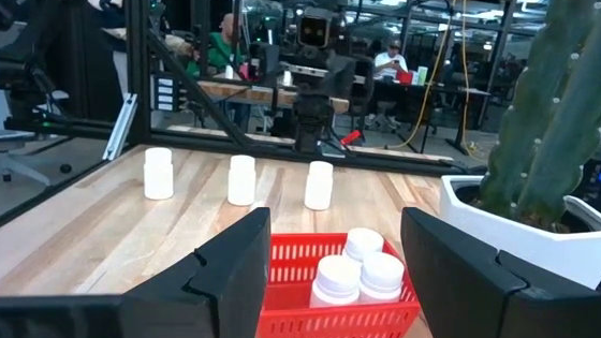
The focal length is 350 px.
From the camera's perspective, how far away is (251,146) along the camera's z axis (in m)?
0.770

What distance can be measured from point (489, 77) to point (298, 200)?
4.649 metres

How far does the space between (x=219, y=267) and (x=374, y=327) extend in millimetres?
260

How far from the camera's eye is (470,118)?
14.688ft

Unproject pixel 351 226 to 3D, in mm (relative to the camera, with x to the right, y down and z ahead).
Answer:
(76, 85, 516)

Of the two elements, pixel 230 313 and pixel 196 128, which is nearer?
pixel 230 313

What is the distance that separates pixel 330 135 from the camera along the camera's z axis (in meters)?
0.776

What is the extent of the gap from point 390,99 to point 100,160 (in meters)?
3.417

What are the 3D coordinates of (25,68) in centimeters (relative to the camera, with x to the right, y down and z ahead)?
(-56.0, -20.6, 72.5)

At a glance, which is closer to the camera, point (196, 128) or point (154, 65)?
point (154, 65)

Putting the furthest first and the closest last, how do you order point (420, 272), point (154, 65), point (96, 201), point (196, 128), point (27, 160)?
1. point (27, 160)
2. point (196, 128)
3. point (154, 65)
4. point (96, 201)
5. point (420, 272)

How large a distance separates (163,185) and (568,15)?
50.2 centimetres

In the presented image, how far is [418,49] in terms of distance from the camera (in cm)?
396.7

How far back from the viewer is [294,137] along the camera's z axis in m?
0.803

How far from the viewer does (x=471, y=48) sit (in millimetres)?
4180

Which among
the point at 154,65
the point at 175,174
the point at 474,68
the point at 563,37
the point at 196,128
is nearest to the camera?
the point at 563,37

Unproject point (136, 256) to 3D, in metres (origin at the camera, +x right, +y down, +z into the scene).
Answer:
(-0.180, 0.097, 0.390)

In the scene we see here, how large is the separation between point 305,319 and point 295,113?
52.8 cm

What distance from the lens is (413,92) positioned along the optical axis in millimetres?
3731

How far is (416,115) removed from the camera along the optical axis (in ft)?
12.526

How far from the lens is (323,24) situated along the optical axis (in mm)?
523

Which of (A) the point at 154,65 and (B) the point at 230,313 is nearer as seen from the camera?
(B) the point at 230,313

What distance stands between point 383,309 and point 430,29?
432.7 cm
